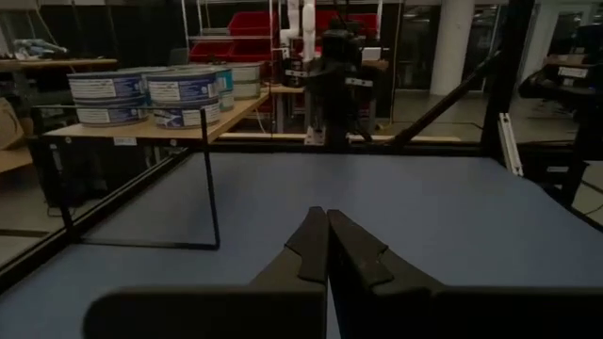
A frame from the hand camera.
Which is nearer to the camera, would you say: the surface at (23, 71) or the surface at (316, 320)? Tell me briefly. The surface at (316, 320), it seems.
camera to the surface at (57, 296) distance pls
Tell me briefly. 32.0 centimetres from the camera.
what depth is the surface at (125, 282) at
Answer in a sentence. The depth is 33.8 centimetres.
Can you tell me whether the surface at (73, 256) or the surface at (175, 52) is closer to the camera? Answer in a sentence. The closer one is the surface at (73, 256).
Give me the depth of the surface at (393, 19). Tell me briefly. 442.9 centimetres or so.
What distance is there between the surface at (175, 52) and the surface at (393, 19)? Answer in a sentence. The distance is about 306.0 centimetres.
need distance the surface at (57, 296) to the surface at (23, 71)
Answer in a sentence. It comes to 383.6 centimetres.
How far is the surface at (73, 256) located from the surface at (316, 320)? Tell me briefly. Approximately 46.0 centimetres.
